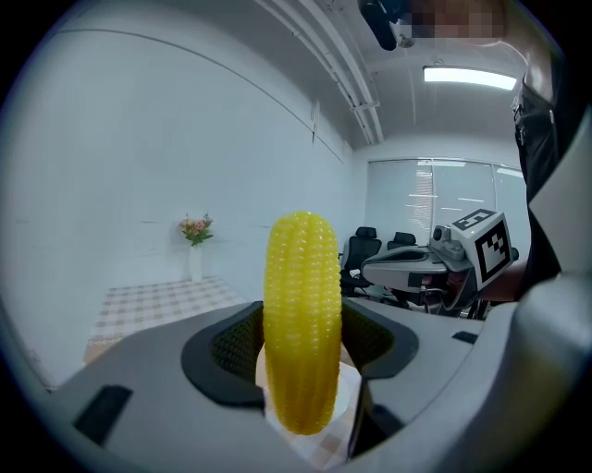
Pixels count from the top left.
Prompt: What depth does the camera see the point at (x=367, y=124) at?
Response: Around 67.2 in

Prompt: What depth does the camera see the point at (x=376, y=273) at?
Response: Around 6.4 in

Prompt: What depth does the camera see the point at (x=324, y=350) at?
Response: Around 3.1 in

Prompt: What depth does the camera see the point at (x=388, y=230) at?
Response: Around 84.7 in

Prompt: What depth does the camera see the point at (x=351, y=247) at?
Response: Around 92.3 in

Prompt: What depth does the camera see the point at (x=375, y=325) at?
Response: Around 2.6 in

